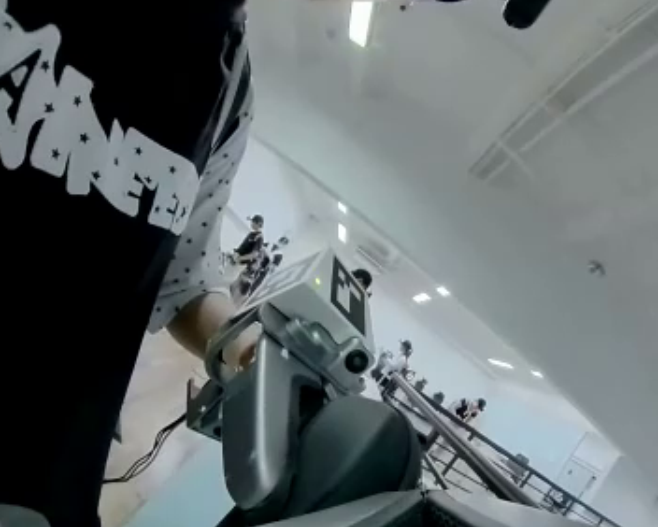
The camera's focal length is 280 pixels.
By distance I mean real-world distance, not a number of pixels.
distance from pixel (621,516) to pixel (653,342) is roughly 4.15m
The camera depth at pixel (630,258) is 1.85m.
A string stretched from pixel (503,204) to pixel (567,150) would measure 1.03m.
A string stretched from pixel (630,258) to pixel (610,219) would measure 0.51m.
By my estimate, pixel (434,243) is 3.44m from the camera.
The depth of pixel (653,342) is 1.84m.
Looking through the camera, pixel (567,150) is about 1.96m away.
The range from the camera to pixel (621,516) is 1.90m.
